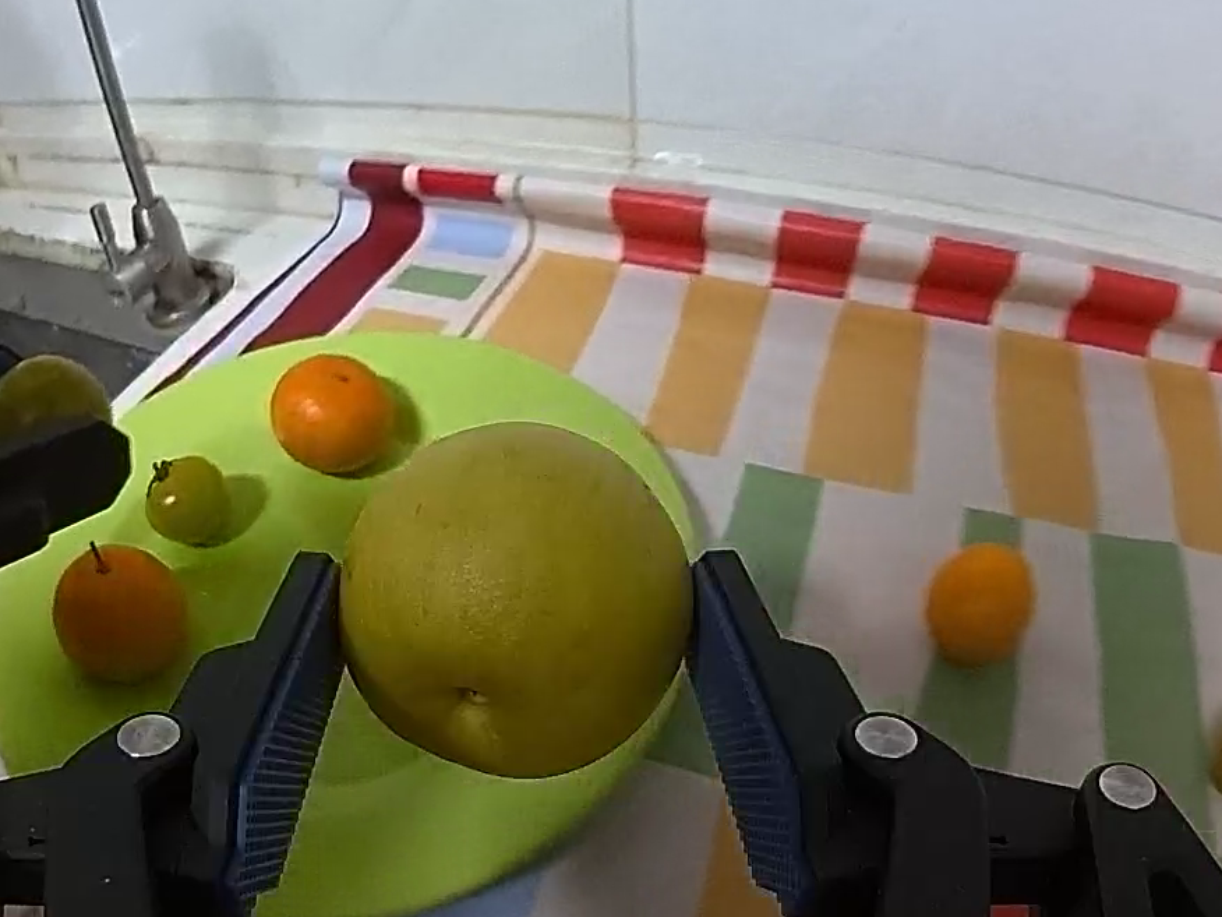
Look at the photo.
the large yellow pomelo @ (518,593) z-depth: 9.8 cm
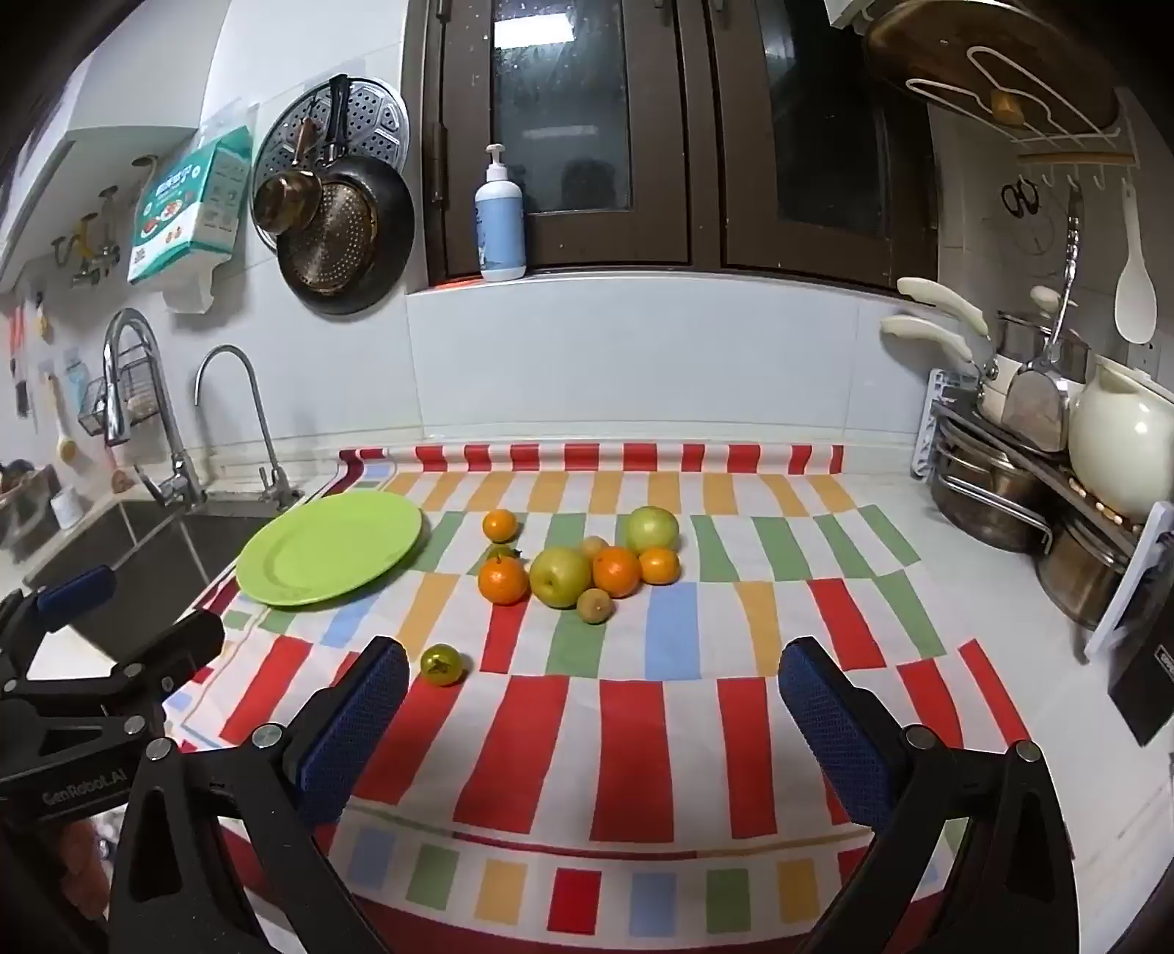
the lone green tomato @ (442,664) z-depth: 28.1 cm
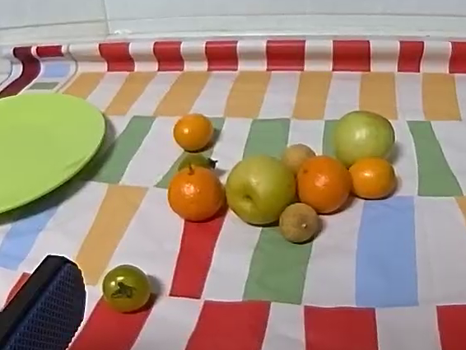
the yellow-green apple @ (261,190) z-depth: 34.1 cm
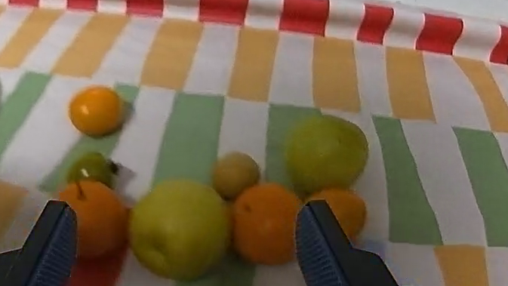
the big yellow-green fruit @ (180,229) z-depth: 20.4 cm
